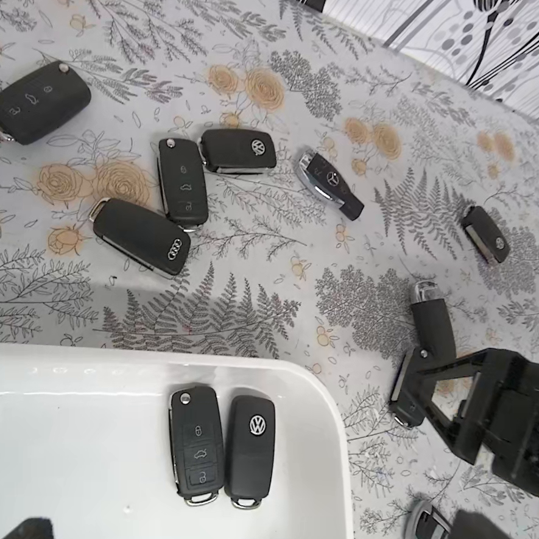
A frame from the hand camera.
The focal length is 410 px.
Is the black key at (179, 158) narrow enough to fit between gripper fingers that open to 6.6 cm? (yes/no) Yes.
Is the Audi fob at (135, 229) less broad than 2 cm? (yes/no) No.
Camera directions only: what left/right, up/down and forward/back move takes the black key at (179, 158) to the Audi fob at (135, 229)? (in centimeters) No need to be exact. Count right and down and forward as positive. -3, +6, -3
